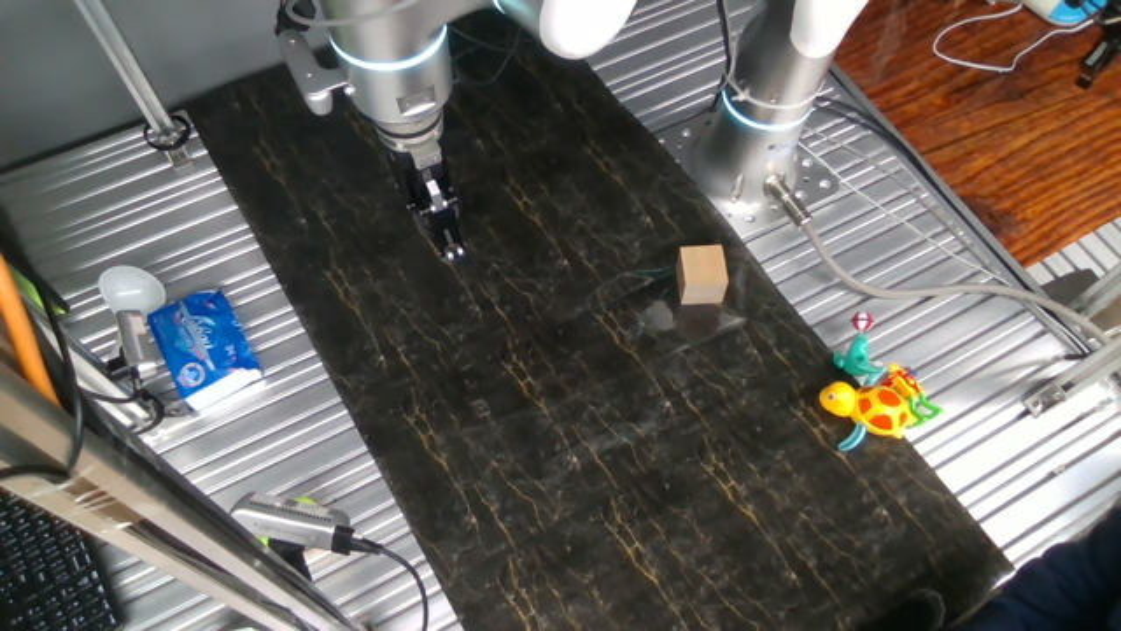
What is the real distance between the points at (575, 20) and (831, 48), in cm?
48.3
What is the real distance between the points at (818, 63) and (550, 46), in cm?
47.7
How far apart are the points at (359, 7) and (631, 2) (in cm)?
21.5
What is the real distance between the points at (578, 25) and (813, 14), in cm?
39.2
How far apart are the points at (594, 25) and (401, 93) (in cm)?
18.5
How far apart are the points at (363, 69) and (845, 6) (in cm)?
54.8
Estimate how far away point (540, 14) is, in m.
0.624
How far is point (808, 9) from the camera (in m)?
0.887
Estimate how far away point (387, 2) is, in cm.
62.3
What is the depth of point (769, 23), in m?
0.955
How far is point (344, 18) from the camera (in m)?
0.640
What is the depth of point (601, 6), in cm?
62.6
